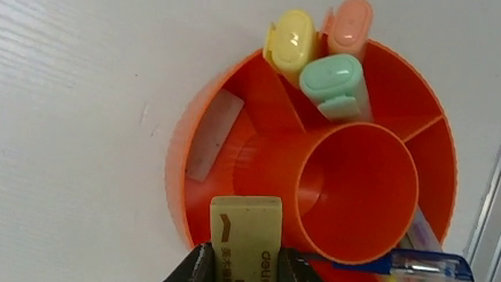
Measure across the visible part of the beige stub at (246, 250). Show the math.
Actual size ≈ 1.9 cm
Opposite edges: (214, 250), (279, 250)
Size in pixels = 279 - 214 = 65 px
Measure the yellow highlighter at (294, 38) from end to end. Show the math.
Actual size ≈ 2.3 cm
Opposite edges: (276, 69), (309, 15)
Size in pixels = √((309 - 276)² + (69 - 15)²) = 63 px
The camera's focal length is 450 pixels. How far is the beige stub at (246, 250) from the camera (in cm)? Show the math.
Distance from the camera = focal length × actual size / size in pixels = 450 × 1.9 / 65 = 13.2 cm
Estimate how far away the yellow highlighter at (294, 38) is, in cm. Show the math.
Distance from the camera = focal length × actual size / size in pixels = 450 × 2.3 / 63 = 16.4 cm
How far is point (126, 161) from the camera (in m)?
0.279
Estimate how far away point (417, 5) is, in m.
0.329
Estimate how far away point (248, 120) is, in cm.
26.9
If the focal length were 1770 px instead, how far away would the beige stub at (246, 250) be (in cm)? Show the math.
Distance from the camera = focal length × actual size / size in pixels = 1770 × 1.9 / 65 = 51.7 cm
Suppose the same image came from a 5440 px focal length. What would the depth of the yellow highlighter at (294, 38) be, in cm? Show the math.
Distance from the camera = focal length × actual size / size in pixels = 5440 × 2.3 / 63 = 198.6 cm
